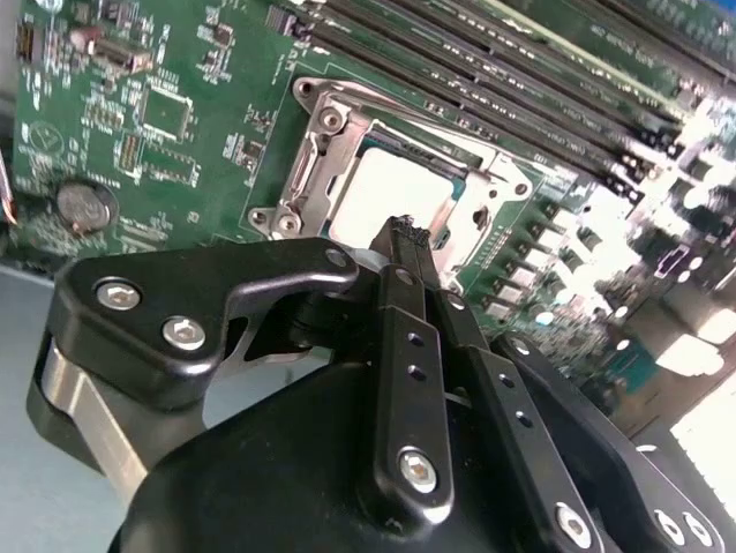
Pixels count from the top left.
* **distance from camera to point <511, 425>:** 80 millimetres
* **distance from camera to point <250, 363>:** 101 millimetres
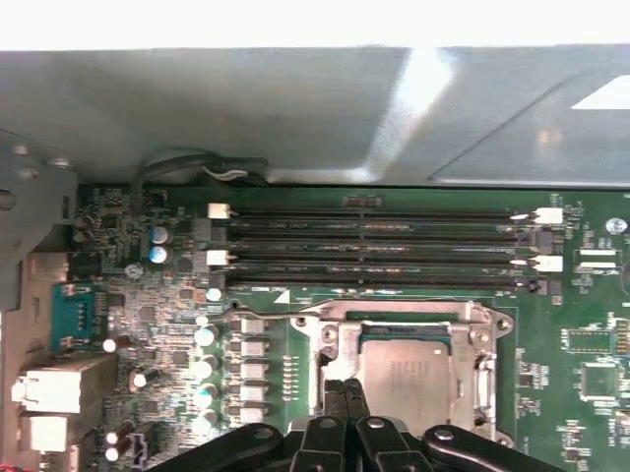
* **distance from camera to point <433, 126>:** 100 millimetres
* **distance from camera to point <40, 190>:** 135 millimetres
